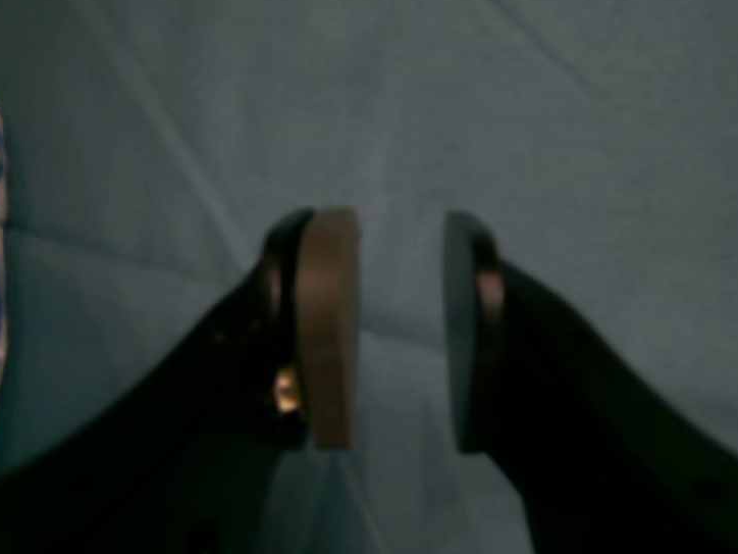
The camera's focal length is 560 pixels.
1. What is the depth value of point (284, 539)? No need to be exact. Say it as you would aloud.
one hundred ninety-two millimetres
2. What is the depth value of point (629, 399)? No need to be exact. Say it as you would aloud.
sixty-six millimetres
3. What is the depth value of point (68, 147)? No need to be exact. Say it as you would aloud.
two hundred twenty-four millimetres
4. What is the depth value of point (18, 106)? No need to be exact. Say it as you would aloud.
two hundred thirty-three millimetres
